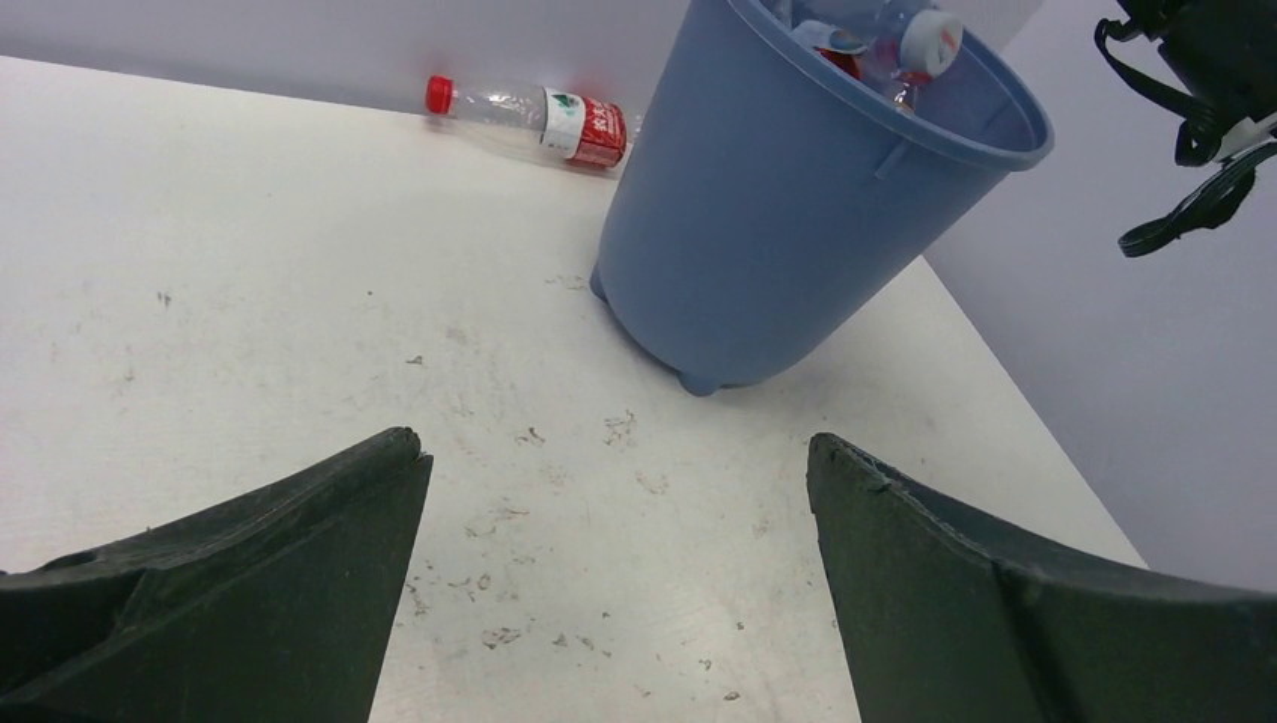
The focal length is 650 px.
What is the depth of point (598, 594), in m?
0.403
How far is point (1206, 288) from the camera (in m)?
0.623
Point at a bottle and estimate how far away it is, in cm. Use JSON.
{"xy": [547, 124], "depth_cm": 59.9}
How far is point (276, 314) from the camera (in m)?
0.428
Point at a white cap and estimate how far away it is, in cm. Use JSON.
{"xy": [932, 33], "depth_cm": 38.9}
